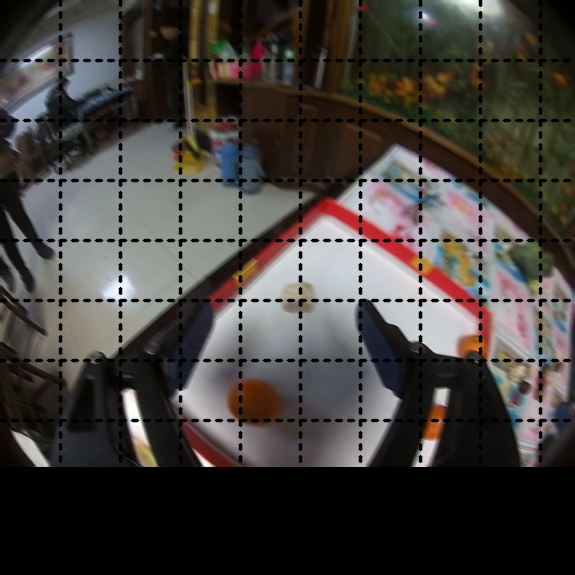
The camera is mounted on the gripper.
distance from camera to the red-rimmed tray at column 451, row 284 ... 19.6cm
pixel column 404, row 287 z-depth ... 21.1cm
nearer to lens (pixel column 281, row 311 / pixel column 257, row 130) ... pixel column 281, row 311
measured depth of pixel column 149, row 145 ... 207.7cm
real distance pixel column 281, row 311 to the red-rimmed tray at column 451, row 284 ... 19.2cm
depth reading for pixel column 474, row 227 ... 32.0cm
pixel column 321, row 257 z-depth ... 22.5cm
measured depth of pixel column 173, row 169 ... 170.3cm
